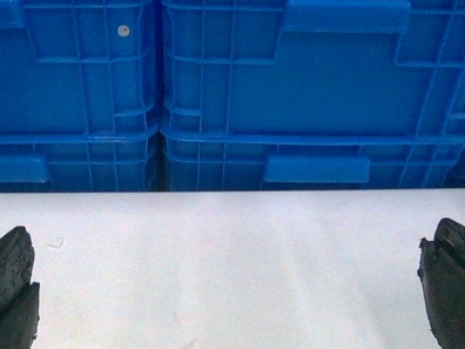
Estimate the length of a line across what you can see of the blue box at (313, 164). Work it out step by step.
Physical size ≈ 29.6 cm
Edge pixels: (165, 162), (451, 166)
Size in pixels = √((451 − 165)² + (166 − 162)²) = 286 px
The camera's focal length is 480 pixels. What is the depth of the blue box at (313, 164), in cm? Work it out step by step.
Depth = focal length × physical size / size in pixels = 480 × 29.6 / 286 = 49.7 cm
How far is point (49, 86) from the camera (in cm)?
43.1
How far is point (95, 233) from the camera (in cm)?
42.7
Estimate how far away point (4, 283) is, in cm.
8.8
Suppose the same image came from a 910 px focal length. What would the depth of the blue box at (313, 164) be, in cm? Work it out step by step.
Depth = focal length × physical size / size in pixels = 910 × 29.6 / 286 = 94.2 cm
